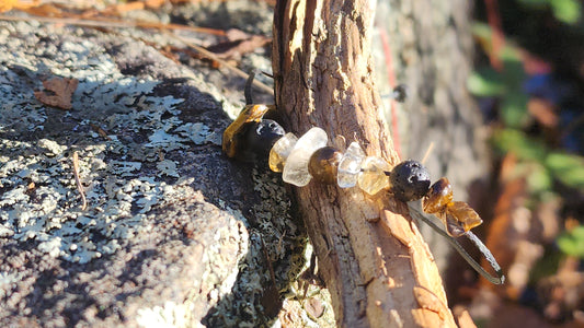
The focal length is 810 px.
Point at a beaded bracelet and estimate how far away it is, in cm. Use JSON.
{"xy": [354, 174], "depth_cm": 16.5}
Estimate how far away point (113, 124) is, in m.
0.19
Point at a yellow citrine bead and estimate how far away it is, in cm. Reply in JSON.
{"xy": [282, 151], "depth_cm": 17.3}
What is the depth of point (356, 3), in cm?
19.1
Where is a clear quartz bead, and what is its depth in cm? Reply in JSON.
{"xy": [302, 156], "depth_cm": 17.1}
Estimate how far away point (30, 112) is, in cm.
18.9
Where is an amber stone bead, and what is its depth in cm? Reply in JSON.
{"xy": [240, 127], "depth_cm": 17.8}
